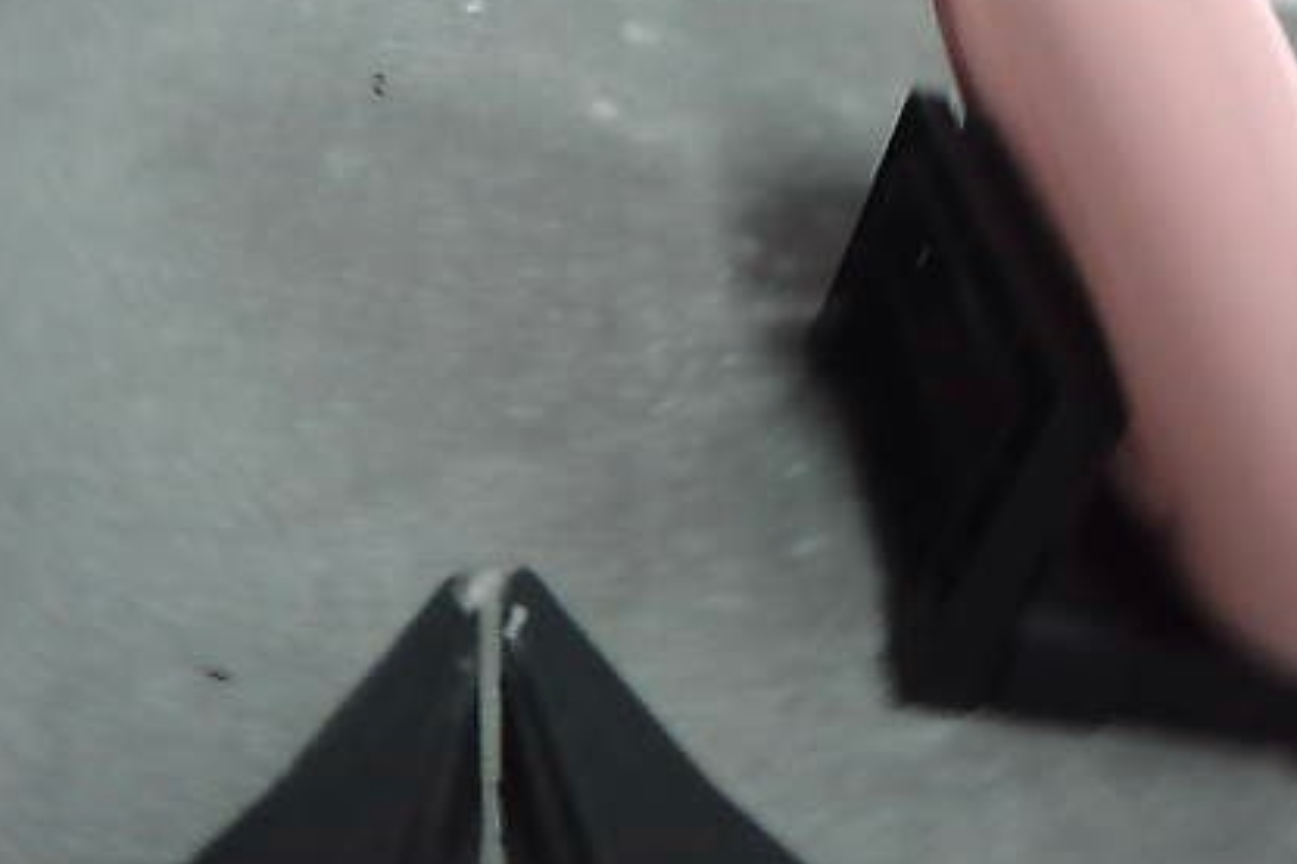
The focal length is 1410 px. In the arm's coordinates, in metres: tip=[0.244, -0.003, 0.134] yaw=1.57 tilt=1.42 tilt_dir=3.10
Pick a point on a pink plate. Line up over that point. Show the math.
Pink plate: pixel (1170, 185)
Going straight down, the gripper lands: below the picture
Gap right in the picture ≈ 0.101 m
Gap up in the picture ≈ 0.101 m
Picture right, in the arm's axes = (cos(yaw), sin(yaw)) = (cos(1.57), sin(1.57)) = (0.001, 1.000)
Picture up, in the arm's axes = (-sin(yaw), cos(yaw)) = (-1.000, 0.001)
Move = gap right × picture right + gap up × picture up = 0.101 × (0.001, 1.000) + 0.101 × (-1.000, 0.001) = (-0.101, 0.101) m
Target = tip + move = (0.244, -0.003) + (-0.101, 0.101) = (0.143, 0.098) m
Length of the move = √((-0.101)² + 0.101²) = 0.143 m
Lined up already (within 0.02 m)? 0.143 ≥ 0.02, so no
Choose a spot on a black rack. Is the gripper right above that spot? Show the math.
Black rack: pixel (983, 419)
Going straight down, the gripper lands: below the picture
Gap right in the picture ≈ 0.109 m
Gap up in the picture ≈ 0.134 m
Picture right, in the arm's axes = (cos(yaw), sin(yaw)) = (cos(1.57), sin(1.57)) = (0.001, 1.000)
Picture up, in the arm's axes = (-sin(yaw), cos(yaw)) = (-1.000, 0.001)
Move = gap right × picture right + gap up × picture up = 0.109 × (0.001, 1.000) + 0.134 × (-1.000, 0.001) = (-0.134, 0.109) m
Target = tip + move = (0.244, -0.003) + (-0.134, 0.109) = (0.110, 0.106) m
Length of the move = √((-0.134)² + 0.109²) = 0.173 m
Lined up (within 0.02 m)? 0.173 ≥ 0.02, so no
